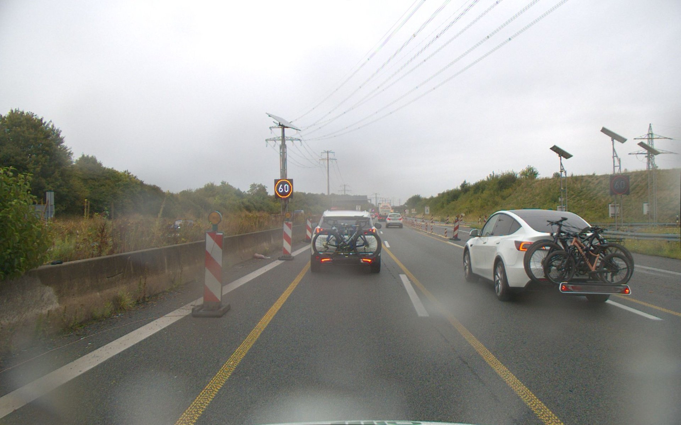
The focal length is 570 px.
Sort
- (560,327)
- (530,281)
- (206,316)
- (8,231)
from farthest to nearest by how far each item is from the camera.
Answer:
(530,281)
(206,316)
(560,327)
(8,231)

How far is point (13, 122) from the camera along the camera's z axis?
61139mm

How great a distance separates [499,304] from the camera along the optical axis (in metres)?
9.74

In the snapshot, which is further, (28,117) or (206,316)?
(28,117)

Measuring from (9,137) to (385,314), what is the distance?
64563 millimetres

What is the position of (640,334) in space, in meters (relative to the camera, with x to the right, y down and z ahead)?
(3.77, 1.54, 7.34)

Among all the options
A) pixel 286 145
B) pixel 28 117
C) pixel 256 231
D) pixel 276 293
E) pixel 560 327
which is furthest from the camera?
pixel 28 117

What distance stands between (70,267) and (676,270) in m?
15.1

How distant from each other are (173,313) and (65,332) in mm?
1814

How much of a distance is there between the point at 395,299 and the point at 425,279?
311cm

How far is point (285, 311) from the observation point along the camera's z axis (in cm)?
882

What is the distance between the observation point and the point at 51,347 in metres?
6.45

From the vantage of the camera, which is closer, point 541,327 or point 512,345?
point 512,345

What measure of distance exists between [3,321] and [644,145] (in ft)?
144

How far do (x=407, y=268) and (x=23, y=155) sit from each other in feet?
187

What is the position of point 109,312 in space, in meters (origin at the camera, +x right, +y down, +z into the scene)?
(-3.33, 1.40, 8.07)

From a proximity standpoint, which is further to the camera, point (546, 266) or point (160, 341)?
point (546, 266)

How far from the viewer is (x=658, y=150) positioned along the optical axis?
4071 cm

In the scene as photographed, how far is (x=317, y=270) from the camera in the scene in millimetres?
13400

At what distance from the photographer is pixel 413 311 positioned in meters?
9.00

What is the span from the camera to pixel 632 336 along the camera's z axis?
7270mm

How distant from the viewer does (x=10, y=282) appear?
20.5 feet

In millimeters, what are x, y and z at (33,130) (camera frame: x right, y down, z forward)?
(-34025, -8143, 62247)
